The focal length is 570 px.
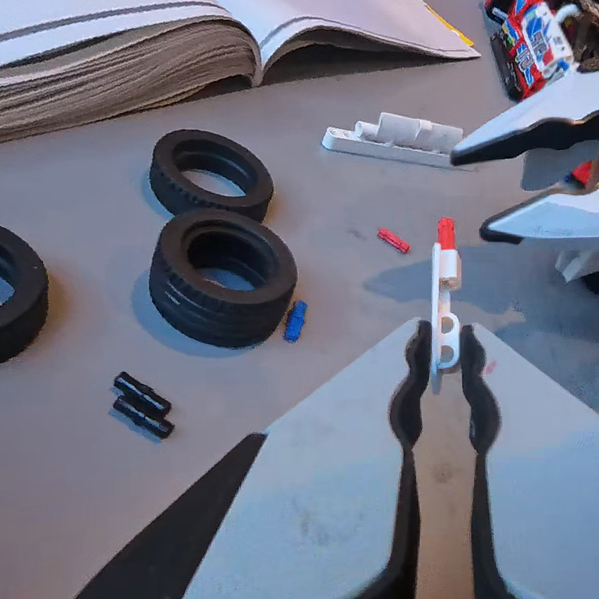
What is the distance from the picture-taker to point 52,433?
0.543ft

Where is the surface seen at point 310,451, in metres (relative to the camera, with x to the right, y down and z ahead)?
(0.002, 0.025, 0.092)

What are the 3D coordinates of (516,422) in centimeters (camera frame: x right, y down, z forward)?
(3.7, 2.1, 8.9)

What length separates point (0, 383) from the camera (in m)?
0.171

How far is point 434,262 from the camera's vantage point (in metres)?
0.149

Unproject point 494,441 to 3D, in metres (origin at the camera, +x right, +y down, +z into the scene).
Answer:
(0.032, 0.023, 0.087)

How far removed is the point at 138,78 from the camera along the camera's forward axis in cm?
25.6

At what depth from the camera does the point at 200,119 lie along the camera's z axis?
281mm

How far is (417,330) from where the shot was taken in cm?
12.3

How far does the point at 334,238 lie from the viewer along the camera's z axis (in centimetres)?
25.7

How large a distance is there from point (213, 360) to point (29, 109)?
0.106m

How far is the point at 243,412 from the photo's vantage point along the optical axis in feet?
0.610

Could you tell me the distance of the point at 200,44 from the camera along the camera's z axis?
0.268 metres
